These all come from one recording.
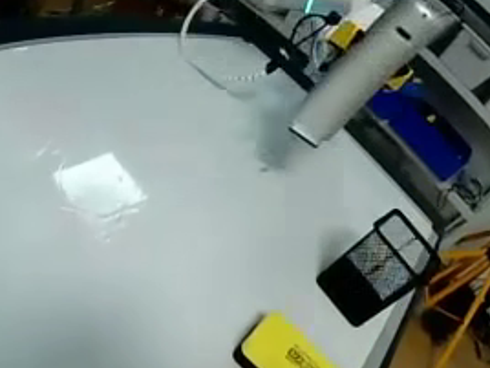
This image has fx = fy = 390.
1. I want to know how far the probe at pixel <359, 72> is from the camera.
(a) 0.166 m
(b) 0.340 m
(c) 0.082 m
b
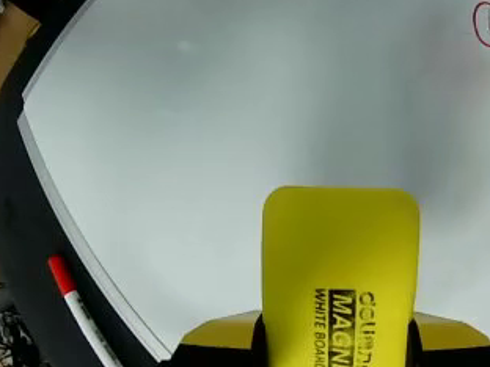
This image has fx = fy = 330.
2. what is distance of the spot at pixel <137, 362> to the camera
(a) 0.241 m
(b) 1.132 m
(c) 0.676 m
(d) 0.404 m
a
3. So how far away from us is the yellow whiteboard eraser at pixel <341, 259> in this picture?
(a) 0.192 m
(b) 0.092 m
b
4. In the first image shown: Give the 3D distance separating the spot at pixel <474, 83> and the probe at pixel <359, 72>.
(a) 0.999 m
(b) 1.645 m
b
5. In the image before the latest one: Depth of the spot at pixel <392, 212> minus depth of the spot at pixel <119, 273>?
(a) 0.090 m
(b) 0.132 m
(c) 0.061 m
a
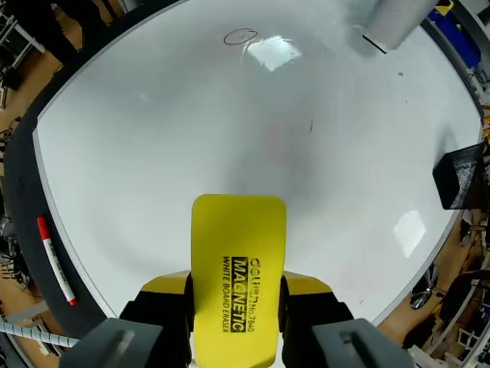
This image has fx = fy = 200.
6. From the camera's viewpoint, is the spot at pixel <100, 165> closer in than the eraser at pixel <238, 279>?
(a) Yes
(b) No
b
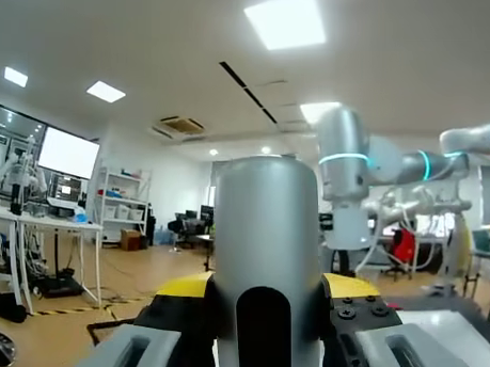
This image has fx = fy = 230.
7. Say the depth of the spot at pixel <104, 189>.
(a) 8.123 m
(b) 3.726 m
b
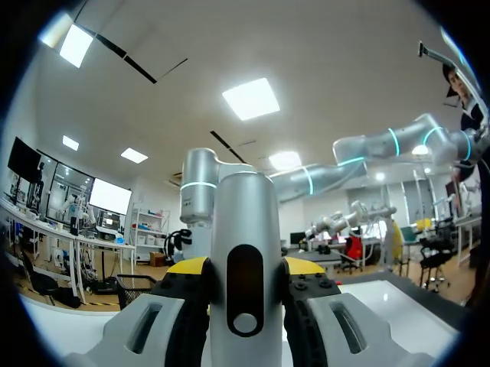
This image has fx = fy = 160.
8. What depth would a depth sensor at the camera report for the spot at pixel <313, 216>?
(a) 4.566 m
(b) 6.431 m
a
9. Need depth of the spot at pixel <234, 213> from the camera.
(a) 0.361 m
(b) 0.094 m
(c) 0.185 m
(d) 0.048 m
b
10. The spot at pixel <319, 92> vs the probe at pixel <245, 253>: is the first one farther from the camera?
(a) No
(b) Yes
b
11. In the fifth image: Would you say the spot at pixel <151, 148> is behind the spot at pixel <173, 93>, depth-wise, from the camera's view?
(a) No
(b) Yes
b
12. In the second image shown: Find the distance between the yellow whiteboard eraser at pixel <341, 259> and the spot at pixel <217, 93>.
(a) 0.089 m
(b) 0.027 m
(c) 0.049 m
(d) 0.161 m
d
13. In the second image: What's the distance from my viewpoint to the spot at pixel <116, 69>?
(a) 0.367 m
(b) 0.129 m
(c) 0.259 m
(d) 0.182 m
c
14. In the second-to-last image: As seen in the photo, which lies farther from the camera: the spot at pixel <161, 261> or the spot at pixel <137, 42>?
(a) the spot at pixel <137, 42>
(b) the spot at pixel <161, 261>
b
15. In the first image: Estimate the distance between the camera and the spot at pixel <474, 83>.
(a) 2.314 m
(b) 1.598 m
b
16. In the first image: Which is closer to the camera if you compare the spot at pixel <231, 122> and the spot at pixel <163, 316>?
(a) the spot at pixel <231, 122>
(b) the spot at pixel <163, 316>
b
